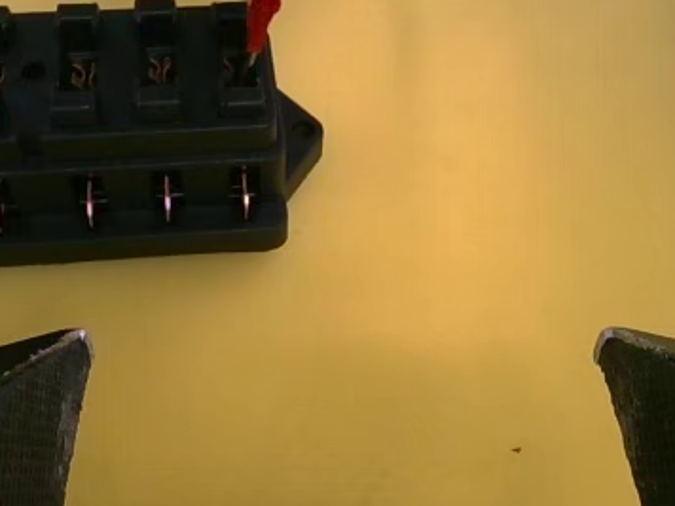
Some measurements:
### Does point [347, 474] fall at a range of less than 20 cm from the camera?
Yes

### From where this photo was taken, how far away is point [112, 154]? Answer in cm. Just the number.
13.7

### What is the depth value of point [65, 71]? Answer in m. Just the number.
0.143

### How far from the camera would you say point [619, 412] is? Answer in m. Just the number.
0.100

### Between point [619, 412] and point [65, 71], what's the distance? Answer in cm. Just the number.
11.4

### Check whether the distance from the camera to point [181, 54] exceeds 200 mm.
No

